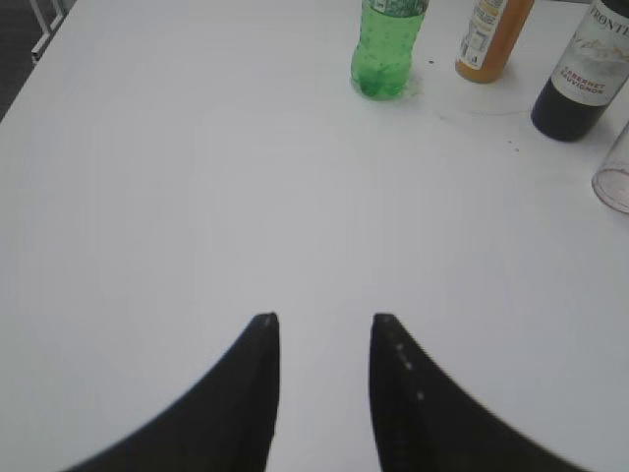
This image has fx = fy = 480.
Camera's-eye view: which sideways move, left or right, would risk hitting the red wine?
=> Right
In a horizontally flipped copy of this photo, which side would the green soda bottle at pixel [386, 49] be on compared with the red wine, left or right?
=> Right
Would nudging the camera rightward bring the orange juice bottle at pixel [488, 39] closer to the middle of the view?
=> Yes
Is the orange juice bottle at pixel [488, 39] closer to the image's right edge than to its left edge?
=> Yes
